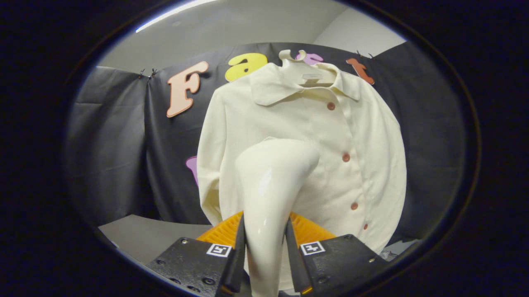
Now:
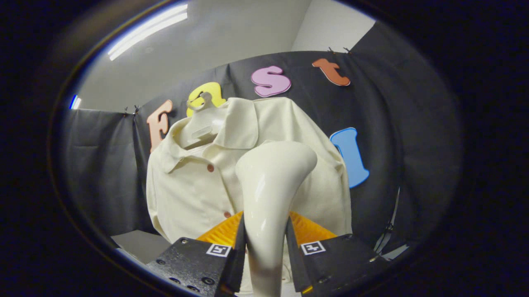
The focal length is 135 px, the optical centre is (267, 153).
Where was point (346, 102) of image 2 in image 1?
hidden
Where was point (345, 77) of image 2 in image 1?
[370, 77]
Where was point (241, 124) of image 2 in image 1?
[348, 84]
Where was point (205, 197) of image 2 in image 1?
[329, 135]
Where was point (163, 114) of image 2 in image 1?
[194, 73]
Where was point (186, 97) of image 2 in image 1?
[225, 62]
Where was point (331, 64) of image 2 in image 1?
[359, 64]
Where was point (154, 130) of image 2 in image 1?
[178, 90]
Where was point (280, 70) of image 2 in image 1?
[321, 58]
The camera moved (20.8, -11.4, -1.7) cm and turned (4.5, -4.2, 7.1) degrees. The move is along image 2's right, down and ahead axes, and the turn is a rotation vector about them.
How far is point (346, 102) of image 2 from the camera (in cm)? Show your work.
Match in image 1: hidden, so can't triangulate
Estimated depth ≈ 55.0 cm
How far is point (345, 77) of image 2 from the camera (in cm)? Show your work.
Match in image 1: (370, 77)
Lens distortion: too large to triangulate
Estimated depth ≈ 56.1 cm
